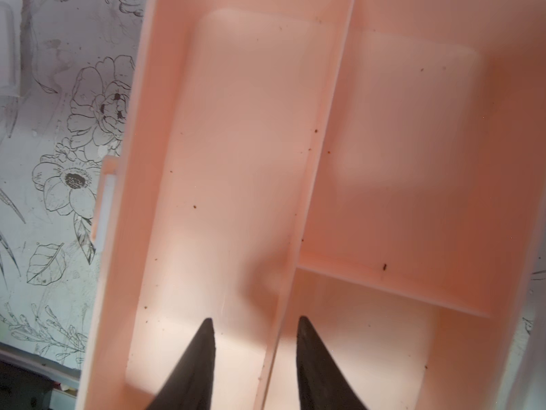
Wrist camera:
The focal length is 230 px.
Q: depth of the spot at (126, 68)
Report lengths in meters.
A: 0.218 m
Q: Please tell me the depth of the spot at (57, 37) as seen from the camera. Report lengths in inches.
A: 8.6 in
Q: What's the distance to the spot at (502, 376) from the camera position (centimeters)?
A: 9.2 cm
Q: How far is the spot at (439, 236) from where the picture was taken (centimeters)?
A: 11.3 cm
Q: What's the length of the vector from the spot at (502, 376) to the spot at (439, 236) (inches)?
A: 1.9 in
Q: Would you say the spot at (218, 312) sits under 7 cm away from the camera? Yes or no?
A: No
